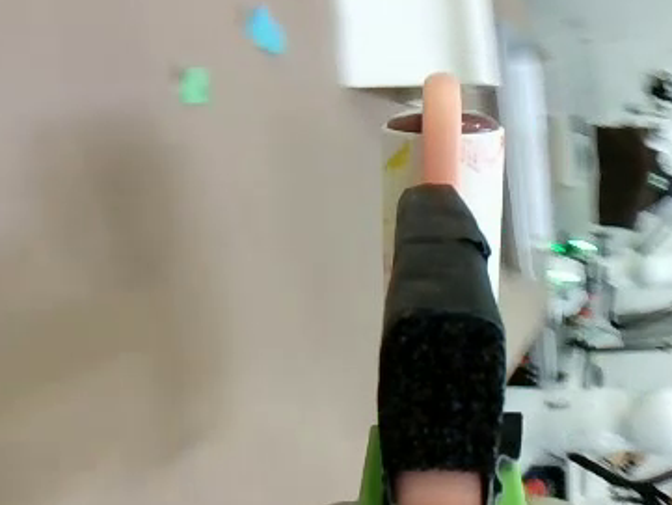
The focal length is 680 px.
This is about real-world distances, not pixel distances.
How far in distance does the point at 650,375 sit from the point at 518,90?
3069 mm

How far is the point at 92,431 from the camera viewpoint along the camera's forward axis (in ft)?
0.76

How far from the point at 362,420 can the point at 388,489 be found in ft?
1.15

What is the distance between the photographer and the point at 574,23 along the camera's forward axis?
373.5 cm

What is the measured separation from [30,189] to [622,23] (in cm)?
404.5

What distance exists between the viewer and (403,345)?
0.289ft

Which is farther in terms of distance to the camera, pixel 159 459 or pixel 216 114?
pixel 216 114

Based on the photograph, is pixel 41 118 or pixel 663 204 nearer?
pixel 41 118

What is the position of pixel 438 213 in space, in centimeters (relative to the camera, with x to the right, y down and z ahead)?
(1.9, -0.7, 12.4)

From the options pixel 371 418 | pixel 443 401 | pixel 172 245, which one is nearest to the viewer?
pixel 443 401

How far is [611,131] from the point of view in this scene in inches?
39.82

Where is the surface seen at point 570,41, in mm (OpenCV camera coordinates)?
(1404, -1275, 3774)

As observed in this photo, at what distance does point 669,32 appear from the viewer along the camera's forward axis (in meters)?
3.46

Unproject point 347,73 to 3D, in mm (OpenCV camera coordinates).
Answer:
(7, -120, 443)

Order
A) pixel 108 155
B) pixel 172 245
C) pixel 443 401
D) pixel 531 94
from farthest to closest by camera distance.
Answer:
pixel 531 94
pixel 172 245
pixel 108 155
pixel 443 401

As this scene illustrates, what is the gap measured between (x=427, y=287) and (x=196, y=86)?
233 mm

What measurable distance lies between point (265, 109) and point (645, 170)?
0.83 metres

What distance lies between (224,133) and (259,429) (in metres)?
0.15

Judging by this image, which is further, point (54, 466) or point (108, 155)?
point (108, 155)

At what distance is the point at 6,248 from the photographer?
203mm

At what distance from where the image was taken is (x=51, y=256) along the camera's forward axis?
0.725 ft

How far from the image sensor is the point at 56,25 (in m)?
0.22

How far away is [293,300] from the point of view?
37.0 centimetres
